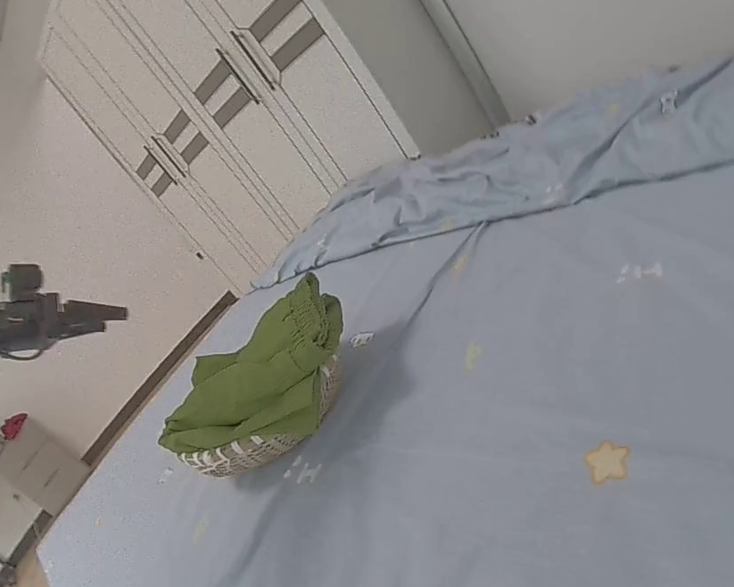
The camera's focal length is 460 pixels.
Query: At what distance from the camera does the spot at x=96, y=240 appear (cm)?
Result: Somewhere near 296.4 centimetres.
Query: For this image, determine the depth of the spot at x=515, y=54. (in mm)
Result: It's 1573 millimetres away.
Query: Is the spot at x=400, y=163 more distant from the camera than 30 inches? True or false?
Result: True.
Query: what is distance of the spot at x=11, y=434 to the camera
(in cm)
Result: I'd estimate 259.5 centimetres.
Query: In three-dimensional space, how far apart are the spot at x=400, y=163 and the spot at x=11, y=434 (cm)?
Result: Just about 301.4 centimetres.
